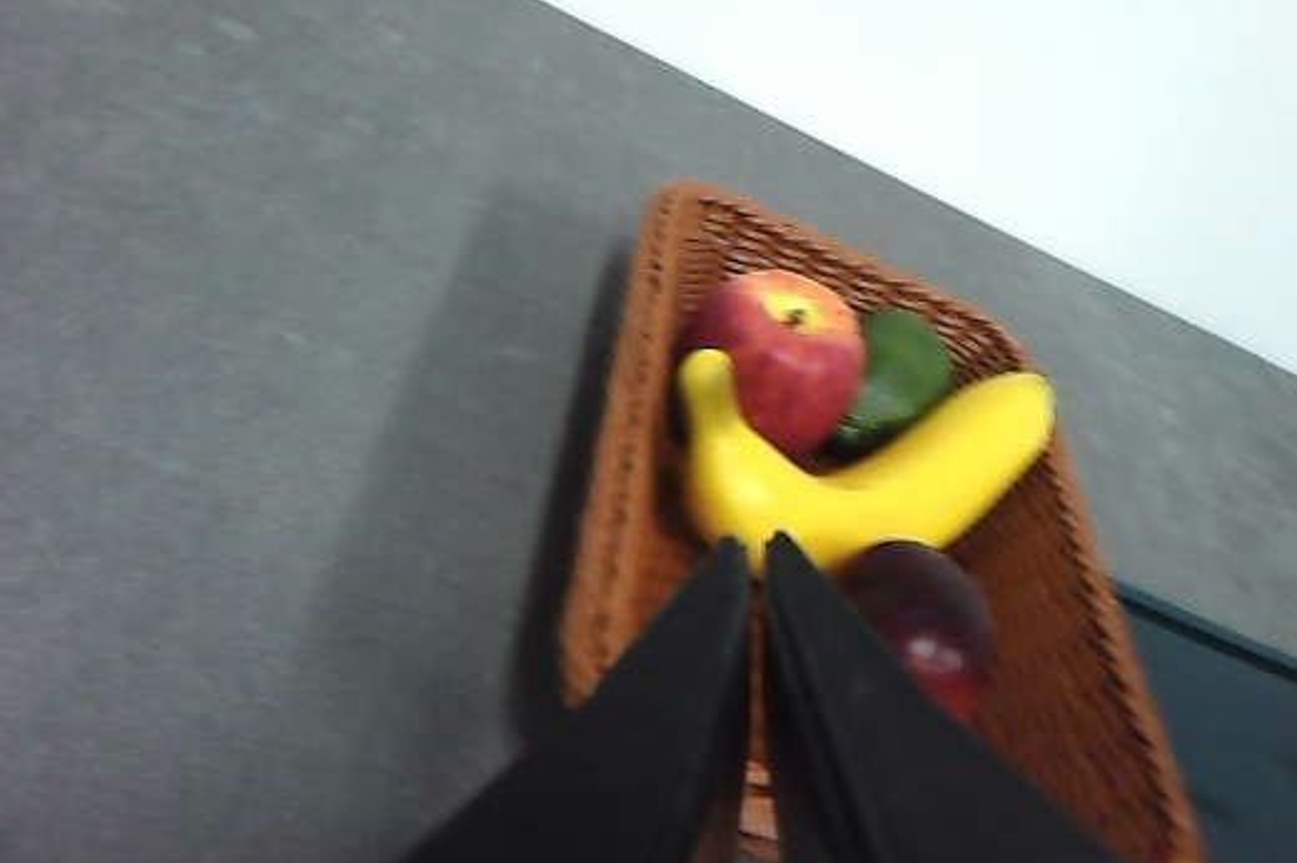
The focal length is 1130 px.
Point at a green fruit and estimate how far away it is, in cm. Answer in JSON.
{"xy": [901, 375], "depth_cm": 46.0}
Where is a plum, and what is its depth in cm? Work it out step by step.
Pixel: (926, 622)
Endpoints: (876, 549), (987, 681)
Size in pixels = sqrt((987 - 876)^2 + (681 - 549)^2) = 172 px
True size: about 5.0 cm
Distance from the camera = focal length * true size / size in pixels = 1130 * 5.0 / 172 = 32.8 cm
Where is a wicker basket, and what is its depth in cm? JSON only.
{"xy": [617, 520], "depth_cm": 30.9}
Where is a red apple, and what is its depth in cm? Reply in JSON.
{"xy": [781, 352], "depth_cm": 39.8}
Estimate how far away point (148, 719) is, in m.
0.273
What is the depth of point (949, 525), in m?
0.407
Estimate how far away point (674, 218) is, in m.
0.460
